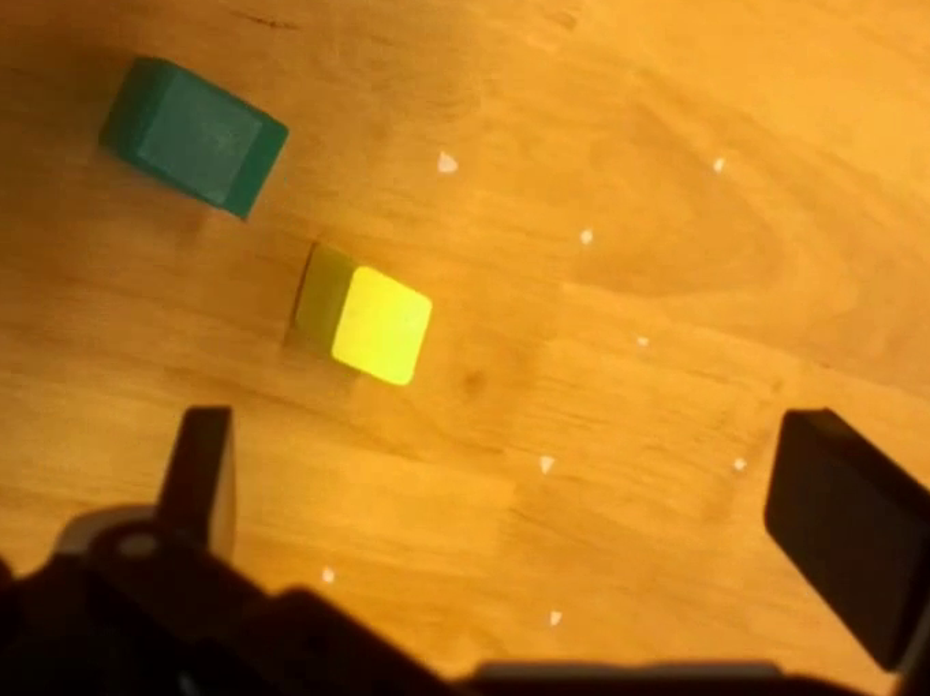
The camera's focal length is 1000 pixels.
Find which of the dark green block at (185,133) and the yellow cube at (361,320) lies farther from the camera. the yellow cube
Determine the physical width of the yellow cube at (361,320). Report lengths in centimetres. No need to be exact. 3 centimetres
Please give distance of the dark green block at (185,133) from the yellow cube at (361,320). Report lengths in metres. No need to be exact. 0.08 metres
